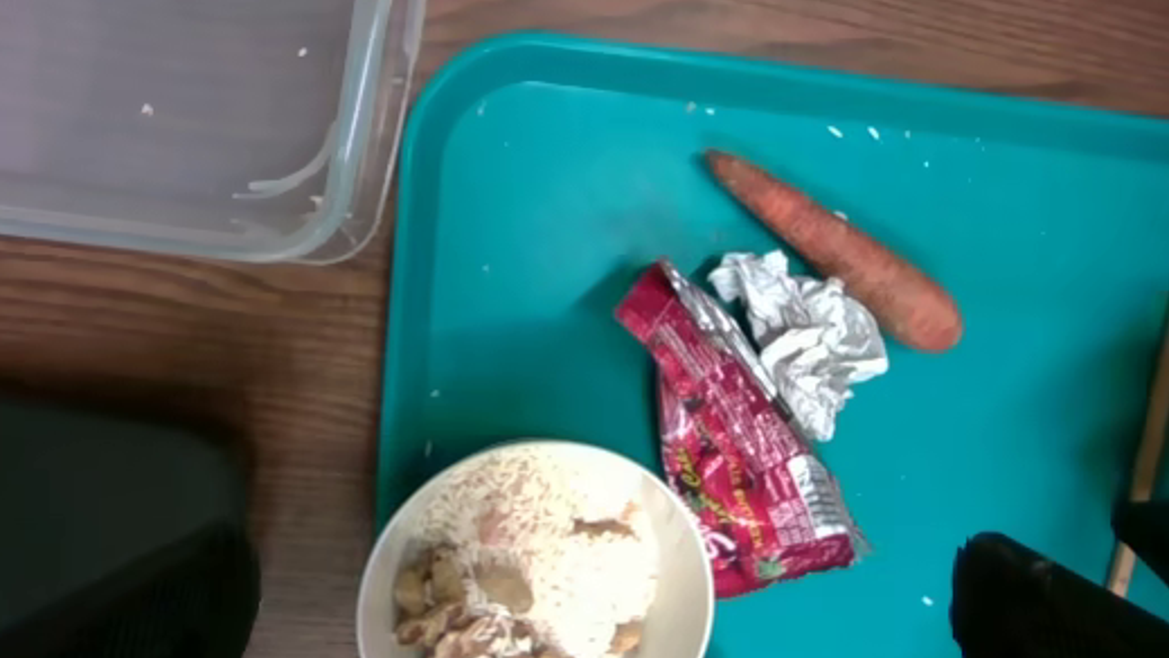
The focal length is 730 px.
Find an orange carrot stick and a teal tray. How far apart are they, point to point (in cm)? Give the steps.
Orange carrot stick: pixel (913, 307), depth ≈ 28.1 cm
Teal tray: pixel (1034, 197), depth ≈ 31.9 cm
Gap across the image ≈ 8.5 cm
Depth gap = 31.9 − 28.1 = 3.8 cm
Straight-line distance = √(gap across the image² + depth gap²) = √(8.5² + 3.8²) = 9.3 cm
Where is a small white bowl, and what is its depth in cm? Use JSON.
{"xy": [667, 645], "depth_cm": 26.5}
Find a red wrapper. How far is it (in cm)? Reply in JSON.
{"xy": [748, 476], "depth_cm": 27.1}
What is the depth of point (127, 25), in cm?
25.0
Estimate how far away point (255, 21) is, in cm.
25.7
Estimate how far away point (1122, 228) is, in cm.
32.9
